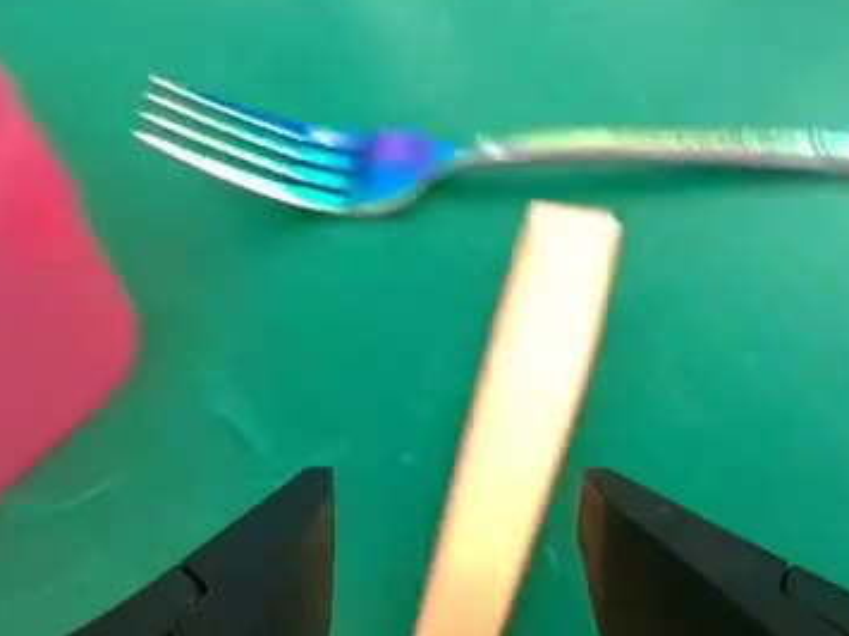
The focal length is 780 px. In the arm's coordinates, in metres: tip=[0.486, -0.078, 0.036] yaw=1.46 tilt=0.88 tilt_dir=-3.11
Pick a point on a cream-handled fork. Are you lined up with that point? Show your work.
Cream-handled fork: pixel (496, 469)
Going straight down, the gripper lands at: (474, 562)
Offset right in the image ≈ 0.005 m
Offset up in the image ≈ 0.017 m
Image right, in the arm's axes = (cos(yaw), sin(yaw)) = (cos(1.46), sin(1.46)) = (0.111, 0.994)
Image up, in the arm's axes = (-sin(yaw), cos(yaw)) = (-0.994, 0.111)
Move = offset right × image right + offset up × image up = 0.005 × (0.111, 0.994) + 0.017 × (-0.994, 0.111) = (-0.016, 0.007) m
Goal = tip + move = (0.486, -0.078) + (-0.016, 0.007) = (0.470, -0.071) m
Length of the move = √((-0.016)² + 0.007²) = 0.017 m
Lined up (within 0.02 m)? 0.017 < 0.02, so yes
